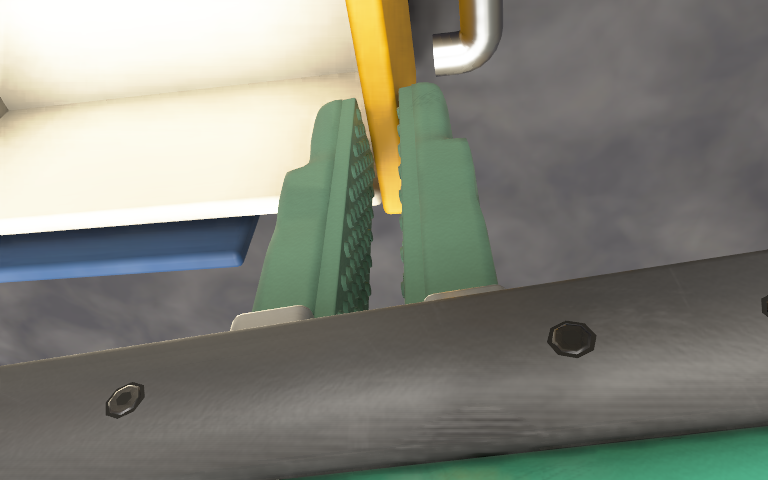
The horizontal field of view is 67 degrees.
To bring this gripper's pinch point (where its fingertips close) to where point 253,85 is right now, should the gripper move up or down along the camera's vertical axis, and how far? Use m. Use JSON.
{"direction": "up", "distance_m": 0.030}

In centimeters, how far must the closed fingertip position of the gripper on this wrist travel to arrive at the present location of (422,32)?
8.5

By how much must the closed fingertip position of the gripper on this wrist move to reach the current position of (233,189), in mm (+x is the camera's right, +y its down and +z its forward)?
(-45, 15, 20)

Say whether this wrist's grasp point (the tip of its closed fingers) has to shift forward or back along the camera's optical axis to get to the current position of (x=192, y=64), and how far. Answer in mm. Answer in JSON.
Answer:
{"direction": "forward", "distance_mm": 72}

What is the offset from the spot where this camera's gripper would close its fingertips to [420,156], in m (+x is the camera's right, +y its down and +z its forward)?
(0.007, 0.013, -0.035)

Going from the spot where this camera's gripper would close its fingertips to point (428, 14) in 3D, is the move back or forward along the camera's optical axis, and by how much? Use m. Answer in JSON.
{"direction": "forward", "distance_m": 0.064}

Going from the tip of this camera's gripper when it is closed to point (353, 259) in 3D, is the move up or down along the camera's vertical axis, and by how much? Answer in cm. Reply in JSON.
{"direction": "down", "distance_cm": 3.3}

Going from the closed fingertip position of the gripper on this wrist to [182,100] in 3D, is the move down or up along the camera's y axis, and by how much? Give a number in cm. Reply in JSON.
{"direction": "up", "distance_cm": 2.4}

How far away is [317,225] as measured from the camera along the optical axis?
0.10m

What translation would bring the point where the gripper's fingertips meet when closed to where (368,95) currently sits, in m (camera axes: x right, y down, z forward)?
(-0.004, -0.005, -0.011)

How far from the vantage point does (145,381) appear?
0.07 metres

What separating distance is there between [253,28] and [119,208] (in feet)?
0.28

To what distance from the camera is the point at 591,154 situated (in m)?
0.25

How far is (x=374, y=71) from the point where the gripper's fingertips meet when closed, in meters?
0.02

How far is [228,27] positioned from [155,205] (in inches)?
3.14

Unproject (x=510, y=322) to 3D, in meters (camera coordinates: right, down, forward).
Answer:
(0.014, 0.009, 0.063)

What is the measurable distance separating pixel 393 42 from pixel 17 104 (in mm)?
180

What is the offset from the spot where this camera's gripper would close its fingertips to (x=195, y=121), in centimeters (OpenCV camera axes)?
(-6.8, -1.3, 5.8)

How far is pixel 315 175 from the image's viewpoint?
0.12 m

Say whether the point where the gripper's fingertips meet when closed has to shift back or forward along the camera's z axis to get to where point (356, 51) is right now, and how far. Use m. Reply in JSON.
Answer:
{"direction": "back", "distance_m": 0.018}
